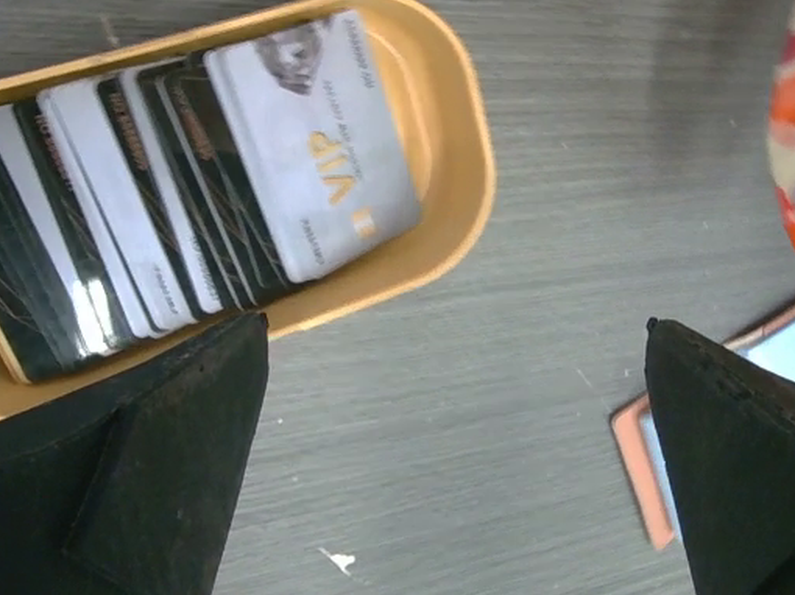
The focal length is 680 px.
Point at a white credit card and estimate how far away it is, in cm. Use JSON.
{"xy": [298, 88], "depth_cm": 23.0}
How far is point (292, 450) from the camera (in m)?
0.289
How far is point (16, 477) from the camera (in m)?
0.065
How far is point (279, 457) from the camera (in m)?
0.287
